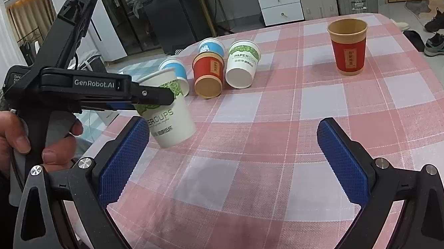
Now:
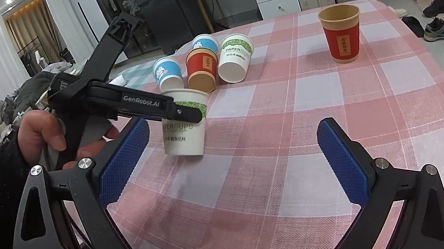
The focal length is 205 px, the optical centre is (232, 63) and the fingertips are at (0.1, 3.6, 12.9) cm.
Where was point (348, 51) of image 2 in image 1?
[354, 64]
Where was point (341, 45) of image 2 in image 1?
[348, 58]
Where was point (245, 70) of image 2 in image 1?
[252, 77]
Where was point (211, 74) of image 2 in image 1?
[218, 79]
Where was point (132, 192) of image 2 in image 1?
[134, 192]
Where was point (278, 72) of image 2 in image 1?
[284, 81]
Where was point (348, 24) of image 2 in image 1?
[356, 38]
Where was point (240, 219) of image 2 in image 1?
[246, 223]
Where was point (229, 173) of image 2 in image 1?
[235, 178]
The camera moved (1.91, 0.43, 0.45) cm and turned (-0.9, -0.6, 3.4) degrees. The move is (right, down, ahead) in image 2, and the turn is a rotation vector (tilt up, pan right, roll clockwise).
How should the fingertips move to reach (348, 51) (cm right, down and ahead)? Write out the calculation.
Same point in image 1: (354, 64)
Lens distortion: too large to triangulate
Estimated depth ≈ 29.8 cm
Right of the camera ≈ 19.0 cm
Down from the camera ≈ -2.0 cm
From the fingertips = (right, down, depth) − fingertips = (19.0, -2.0, 29.8) − (0.1, 3.6, 12.9) = (18.9, -5.6, 16.9) cm
Between the fingers? no
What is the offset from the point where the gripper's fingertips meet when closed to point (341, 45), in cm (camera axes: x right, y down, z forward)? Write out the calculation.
Same point in image 1: (348, 58)
Lens distortion: too large to triangulate
Estimated depth ≈ 29.7 cm
Right of the camera ≈ 17.7 cm
Down from the camera ≈ -3.0 cm
From the fingertips = (right, down, depth) − fingertips = (17.7, -3.0, 29.7) − (0.1, 3.6, 12.9) = (17.6, -6.6, 16.8) cm
Between the fingers? no
